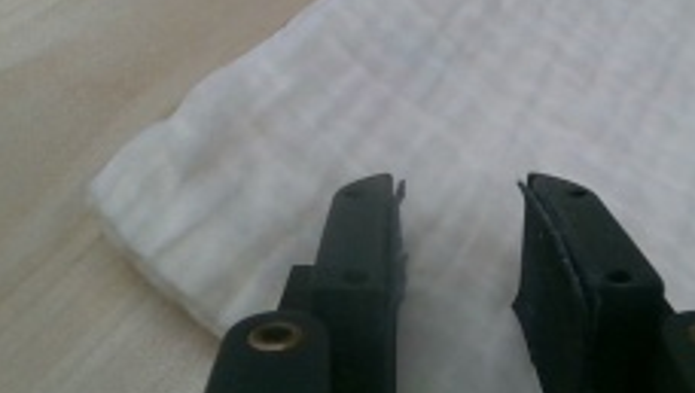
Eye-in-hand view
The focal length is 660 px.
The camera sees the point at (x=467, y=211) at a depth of 4.4 inches.
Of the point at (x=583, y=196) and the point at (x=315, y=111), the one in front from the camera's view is the point at (x=583, y=196).
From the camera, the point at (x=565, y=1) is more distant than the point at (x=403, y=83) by 1.1 inches.
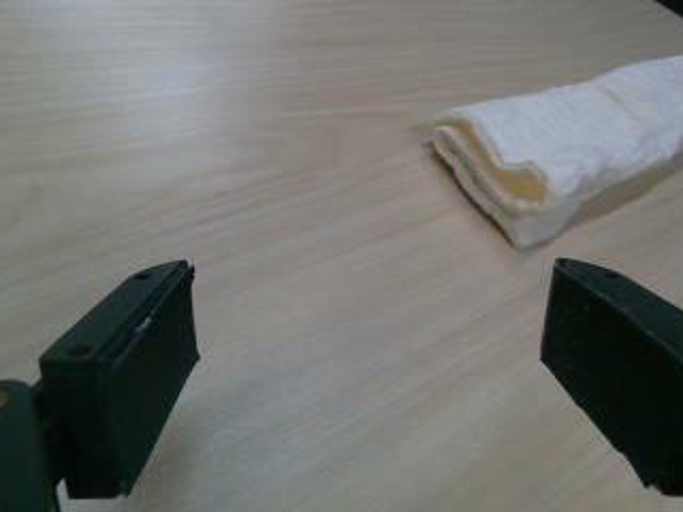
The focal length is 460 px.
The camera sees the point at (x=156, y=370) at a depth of 3.1 inches.
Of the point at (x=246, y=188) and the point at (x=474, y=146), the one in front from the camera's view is the point at (x=246, y=188).
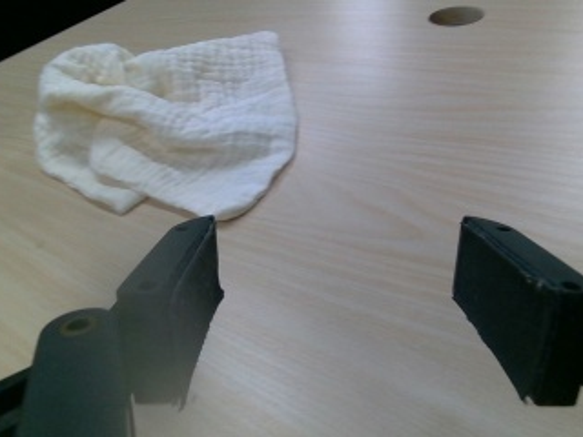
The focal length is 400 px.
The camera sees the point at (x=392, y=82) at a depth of 11.8 inches.
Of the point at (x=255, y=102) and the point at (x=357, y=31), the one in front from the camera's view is the point at (x=255, y=102).
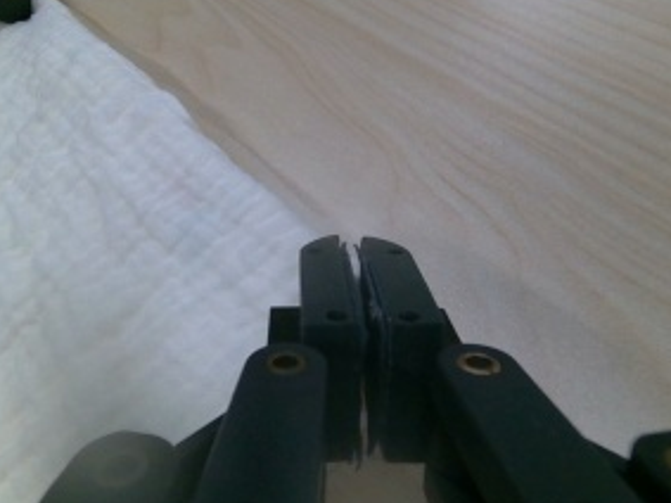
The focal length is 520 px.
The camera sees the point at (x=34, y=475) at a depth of 3.8 inches.
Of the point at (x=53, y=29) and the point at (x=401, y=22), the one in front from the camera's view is the point at (x=401, y=22).
